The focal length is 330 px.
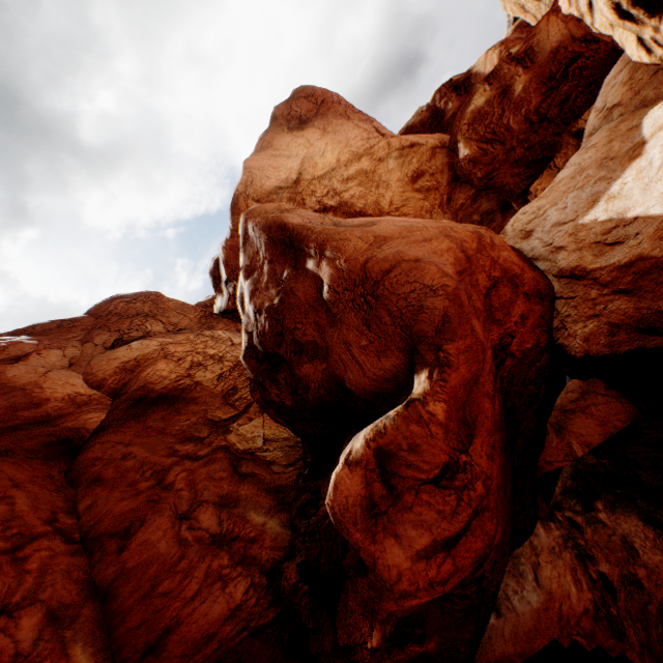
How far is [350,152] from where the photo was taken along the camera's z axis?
70.1 ft

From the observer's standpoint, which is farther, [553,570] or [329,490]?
[553,570]

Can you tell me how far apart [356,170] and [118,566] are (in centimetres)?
2220

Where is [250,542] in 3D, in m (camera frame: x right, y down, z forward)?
(-2.89, 7.50, 11.79)

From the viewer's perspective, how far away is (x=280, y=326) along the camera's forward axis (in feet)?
30.2

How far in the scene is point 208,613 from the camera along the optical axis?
1030 centimetres

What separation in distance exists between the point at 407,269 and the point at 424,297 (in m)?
0.69

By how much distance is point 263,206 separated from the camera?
9.98 m

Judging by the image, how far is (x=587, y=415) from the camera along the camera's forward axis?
1112 centimetres

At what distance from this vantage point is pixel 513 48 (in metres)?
18.2

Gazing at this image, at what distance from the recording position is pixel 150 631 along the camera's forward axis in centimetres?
1027

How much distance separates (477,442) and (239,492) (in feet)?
32.1

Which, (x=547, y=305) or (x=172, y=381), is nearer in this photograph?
(x=547, y=305)

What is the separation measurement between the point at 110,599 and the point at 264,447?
6.91 m

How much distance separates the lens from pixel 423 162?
21.4m

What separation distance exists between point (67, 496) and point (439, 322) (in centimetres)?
1375

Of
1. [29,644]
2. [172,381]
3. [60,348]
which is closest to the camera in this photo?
[29,644]

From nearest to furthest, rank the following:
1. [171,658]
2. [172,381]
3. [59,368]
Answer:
[171,658]
[172,381]
[59,368]

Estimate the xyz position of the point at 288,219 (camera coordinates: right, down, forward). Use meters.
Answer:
(-1.14, -2.97, 8.77)

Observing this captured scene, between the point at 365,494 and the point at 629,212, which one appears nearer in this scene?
the point at 365,494

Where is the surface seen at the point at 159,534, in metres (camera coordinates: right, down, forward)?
(-5.84, 6.85, 11.22)

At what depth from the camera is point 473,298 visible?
7395 mm

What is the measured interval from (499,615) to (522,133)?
73.8ft
